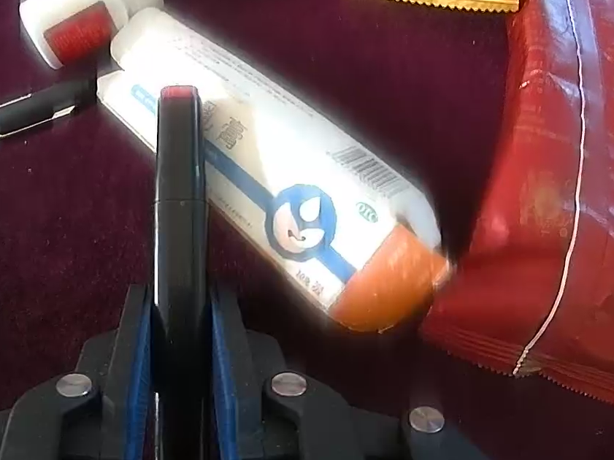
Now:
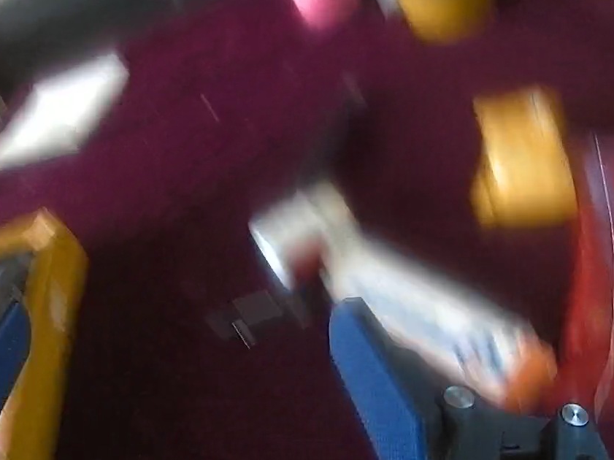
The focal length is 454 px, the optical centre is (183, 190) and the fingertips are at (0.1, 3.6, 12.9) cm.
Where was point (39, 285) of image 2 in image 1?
out of view
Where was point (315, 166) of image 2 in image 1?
out of view
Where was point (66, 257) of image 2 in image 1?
out of view
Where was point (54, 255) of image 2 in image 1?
out of view
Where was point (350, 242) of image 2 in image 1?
[145, 17]
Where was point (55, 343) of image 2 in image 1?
out of view
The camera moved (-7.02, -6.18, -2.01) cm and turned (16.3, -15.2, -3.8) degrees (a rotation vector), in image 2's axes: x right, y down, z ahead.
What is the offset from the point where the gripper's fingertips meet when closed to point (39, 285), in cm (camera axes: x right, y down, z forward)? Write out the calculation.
Match in image 1: out of view, so can't triangulate
Depth ≈ 31.3 cm
Right of the camera ≈ -10.5 cm
Down from the camera ≈ 6.9 cm
From the fingertips = (right, down, depth) - fingertips = (-10.5, 6.9, 31.3) - (0.1, 3.6, 12.9) = (-10.6, 3.3, 18.4) cm
Between the fingers? no
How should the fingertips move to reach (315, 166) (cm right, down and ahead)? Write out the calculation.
Match in image 1: out of view, so can't triangulate
Depth ≈ 34.8 cm
Right of the camera ≈ 10.4 cm
Down from the camera ≈ -1.9 cm
From the fingertips = (right, down, depth) - fingertips = (10.4, -1.9, 34.8) - (0.1, 3.6, 12.9) = (10.3, -5.5, 21.9) cm
Between the fingers? no
